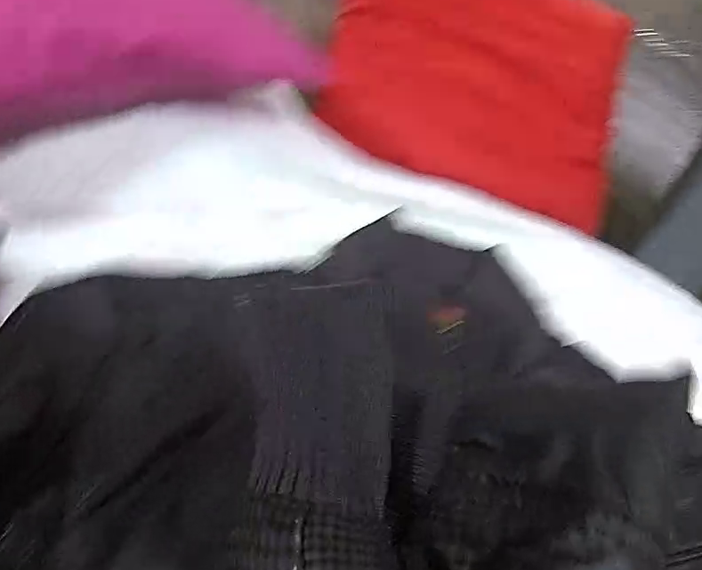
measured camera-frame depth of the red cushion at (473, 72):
64.9 cm.
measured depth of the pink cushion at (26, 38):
29.4 cm.
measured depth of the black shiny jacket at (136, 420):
24.0 cm.
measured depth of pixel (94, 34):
32.1 cm.
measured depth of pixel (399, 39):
65.2 cm.
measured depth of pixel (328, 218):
46.9 cm.
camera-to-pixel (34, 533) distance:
17.9 cm.
